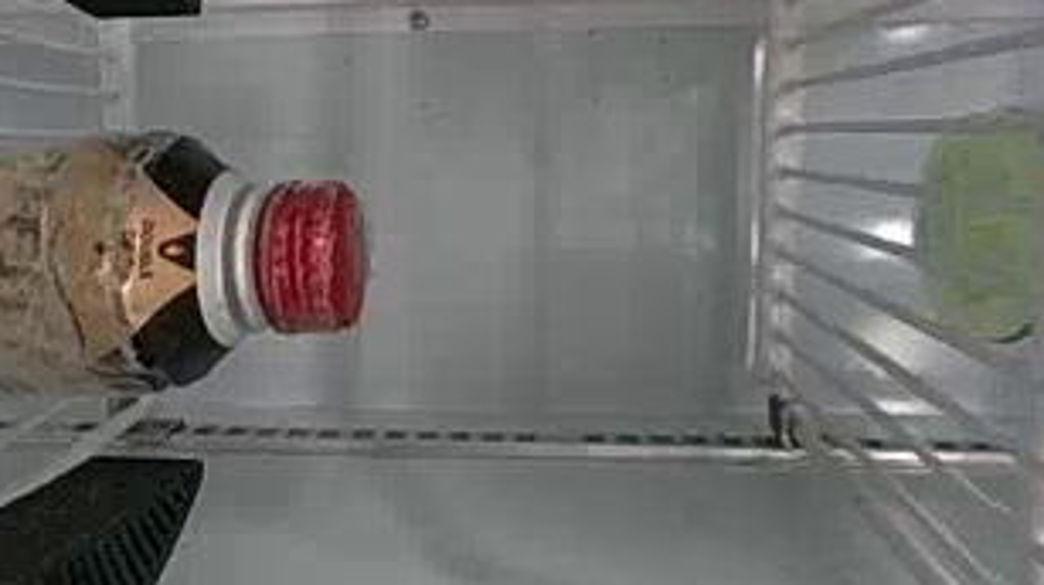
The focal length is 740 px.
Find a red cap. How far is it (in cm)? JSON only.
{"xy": [314, 260], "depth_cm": 16.6}
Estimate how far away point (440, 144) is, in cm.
34.3
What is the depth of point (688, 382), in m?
0.341
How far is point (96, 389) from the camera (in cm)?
17.2
